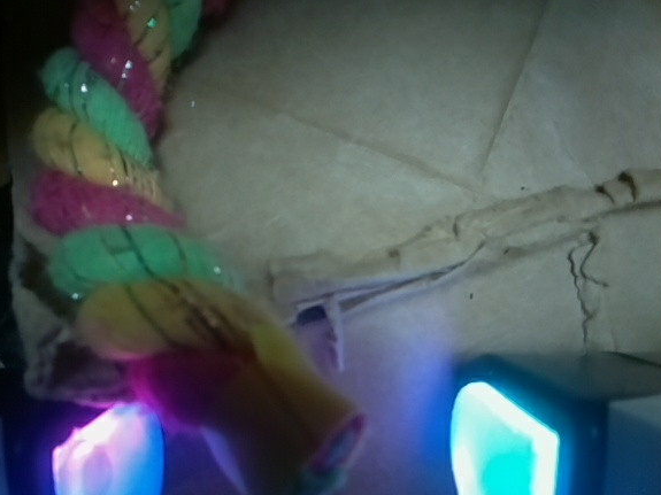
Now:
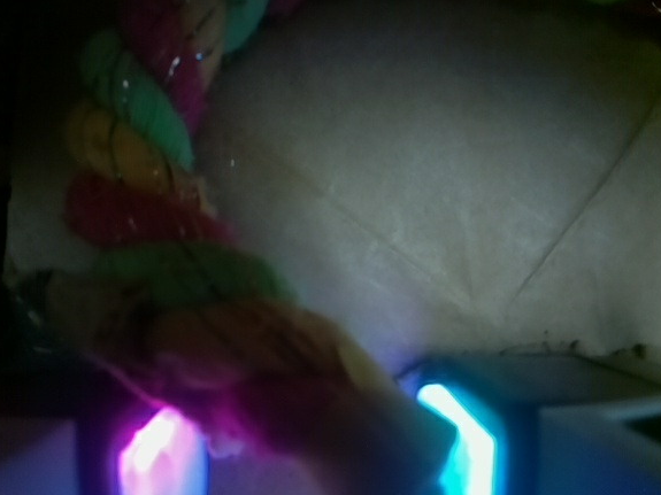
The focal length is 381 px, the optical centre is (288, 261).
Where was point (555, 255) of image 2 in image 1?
[508, 111]
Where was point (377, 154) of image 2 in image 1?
[331, 68]
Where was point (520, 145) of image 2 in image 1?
[450, 29]
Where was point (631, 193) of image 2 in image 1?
[560, 44]
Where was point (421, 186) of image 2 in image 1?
[375, 84]
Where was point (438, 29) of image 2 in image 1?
out of view
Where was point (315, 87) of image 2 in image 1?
[266, 30]
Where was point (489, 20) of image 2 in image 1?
out of view
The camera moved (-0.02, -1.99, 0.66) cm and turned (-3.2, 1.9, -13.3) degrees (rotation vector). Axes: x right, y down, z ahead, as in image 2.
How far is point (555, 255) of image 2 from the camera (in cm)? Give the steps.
In image 1: (508, 111)
Lens distortion: too large to triangulate
Estimated depth ≈ 5.8 cm
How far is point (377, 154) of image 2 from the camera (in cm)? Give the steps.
In image 1: (331, 68)
Lens distortion: small
Corrected for the turn = (331, 68) rotated by (3.2, -1.9, 13.3) degrees = (366, 56)
Shift in y = 56 − 154 = -98 px
Pixels from centre = 56 − 261 = -205 px
Depth = (focal length × move down − pixels from centre × move ahead) / shift = (381 × (-1.99) − (-205) × 0.66) / (-98) = (-758.19 − (-135.3)) / (-98) = -622.89 / (-98) = 6.4 cm
